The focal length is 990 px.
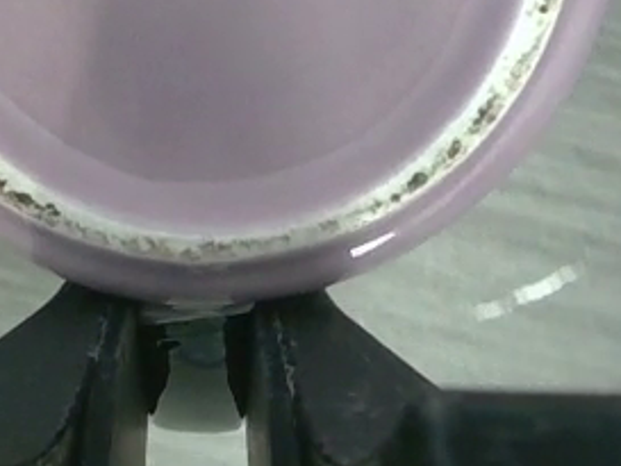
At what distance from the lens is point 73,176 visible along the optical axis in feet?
0.315

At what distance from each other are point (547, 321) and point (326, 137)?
0.421 feet

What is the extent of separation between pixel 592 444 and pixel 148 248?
6.7 cm

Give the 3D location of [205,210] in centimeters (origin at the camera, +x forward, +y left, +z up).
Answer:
(9.8, 1.1, 0.2)

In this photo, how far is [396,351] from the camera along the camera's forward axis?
0.211 meters

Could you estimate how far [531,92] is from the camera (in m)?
0.098

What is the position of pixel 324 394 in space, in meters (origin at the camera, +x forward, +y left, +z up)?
(0.088, -0.001, -0.014)

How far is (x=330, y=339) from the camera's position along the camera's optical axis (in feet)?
0.333

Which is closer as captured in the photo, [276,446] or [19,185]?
[276,446]

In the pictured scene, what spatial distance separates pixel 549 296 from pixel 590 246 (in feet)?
0.044

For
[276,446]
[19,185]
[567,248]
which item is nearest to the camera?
[276,446]

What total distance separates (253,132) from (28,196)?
2.3 centimetres

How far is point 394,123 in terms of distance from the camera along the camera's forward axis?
0.324ft

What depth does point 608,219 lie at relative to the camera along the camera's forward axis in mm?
210

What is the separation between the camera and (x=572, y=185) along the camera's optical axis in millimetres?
206

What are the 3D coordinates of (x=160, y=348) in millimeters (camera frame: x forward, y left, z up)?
(121, 19, -14)

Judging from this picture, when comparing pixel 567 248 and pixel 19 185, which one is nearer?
pixel 19 185

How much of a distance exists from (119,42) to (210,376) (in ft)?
0.164

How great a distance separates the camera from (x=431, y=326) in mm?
211

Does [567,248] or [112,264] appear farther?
[567,248]

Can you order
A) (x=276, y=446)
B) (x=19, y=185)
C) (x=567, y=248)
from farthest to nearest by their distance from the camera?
(x=567, y=248), (x=19, y=185), (x=276, y=446)

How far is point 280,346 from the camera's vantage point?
0.099 m

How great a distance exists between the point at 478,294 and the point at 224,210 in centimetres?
12.1
